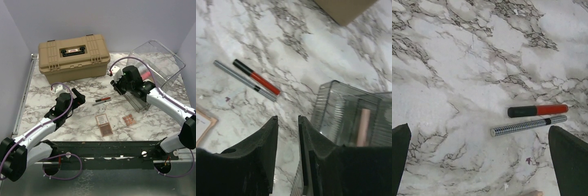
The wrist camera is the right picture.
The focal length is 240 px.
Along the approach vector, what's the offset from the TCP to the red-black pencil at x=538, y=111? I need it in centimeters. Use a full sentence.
In the pointing direction, the distance still to close between the jaws and the red-black pencil at x=538, y=111 is 10.5 cm.

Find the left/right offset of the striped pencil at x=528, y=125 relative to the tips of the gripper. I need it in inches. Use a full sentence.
Measured left/right from the fingertips, the striped pencil at x=528, y=125 sits 2.2 in right.

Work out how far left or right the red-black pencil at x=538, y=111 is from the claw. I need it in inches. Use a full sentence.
The lateral offset of the red-black pencil at x=538, y=111 from the gripper fingertips is 2.8 in right.

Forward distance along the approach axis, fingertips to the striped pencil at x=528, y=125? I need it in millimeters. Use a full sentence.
Along the gripper's pointing direction, the striped pencil at x=528, y=125 lies ahead of the fingertips by 88 mm.

